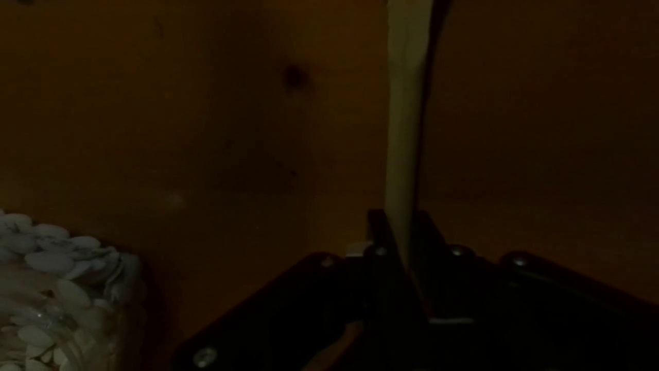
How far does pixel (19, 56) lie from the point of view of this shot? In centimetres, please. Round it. About 17 centimetres
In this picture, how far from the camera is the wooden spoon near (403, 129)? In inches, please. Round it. About 6 inches
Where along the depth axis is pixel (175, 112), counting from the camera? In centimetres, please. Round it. About 17 centimetres
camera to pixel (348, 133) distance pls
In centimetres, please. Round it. About 16 centimetres
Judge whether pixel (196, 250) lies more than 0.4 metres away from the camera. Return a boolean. False
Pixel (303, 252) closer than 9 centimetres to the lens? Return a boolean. False
